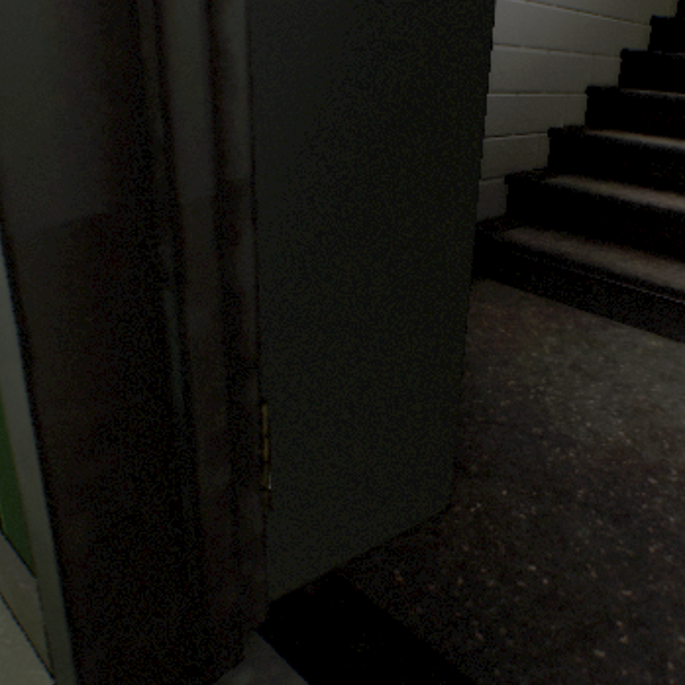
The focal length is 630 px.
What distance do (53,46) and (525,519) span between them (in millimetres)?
1021

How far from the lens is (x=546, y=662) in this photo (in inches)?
35.6

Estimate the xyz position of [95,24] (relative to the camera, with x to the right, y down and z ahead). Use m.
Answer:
(-0.21, -0.28, 0.56)

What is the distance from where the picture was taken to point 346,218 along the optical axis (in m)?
0.82

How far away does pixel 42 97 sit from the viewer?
556mm

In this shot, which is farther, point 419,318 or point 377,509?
point 377,509

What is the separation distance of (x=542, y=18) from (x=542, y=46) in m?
0.10

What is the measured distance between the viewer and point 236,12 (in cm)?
63

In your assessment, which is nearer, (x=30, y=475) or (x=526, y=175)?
(x=30, y=475)

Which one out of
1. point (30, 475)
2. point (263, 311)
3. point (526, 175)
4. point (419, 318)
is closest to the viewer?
point (30, 475)

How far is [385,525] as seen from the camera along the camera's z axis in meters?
1.10

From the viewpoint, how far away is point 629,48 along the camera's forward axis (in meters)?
2.80

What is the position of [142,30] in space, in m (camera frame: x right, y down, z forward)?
(-0.18, -0.28, 0.58)

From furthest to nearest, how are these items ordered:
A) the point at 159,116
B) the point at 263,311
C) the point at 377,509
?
the point at 377,509 → the point at 263,311 → the point at 159,116

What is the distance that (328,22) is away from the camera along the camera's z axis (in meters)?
0.70

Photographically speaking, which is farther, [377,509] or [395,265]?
[377,509]

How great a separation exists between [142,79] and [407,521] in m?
0.82

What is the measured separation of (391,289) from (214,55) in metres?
0.40

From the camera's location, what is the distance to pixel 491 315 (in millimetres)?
2017

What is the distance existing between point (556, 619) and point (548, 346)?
0.98 m

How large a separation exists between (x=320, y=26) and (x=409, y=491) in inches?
29.4

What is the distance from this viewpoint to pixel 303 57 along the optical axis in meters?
0.70

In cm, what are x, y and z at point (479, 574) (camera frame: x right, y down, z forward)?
(23, 38, 105)
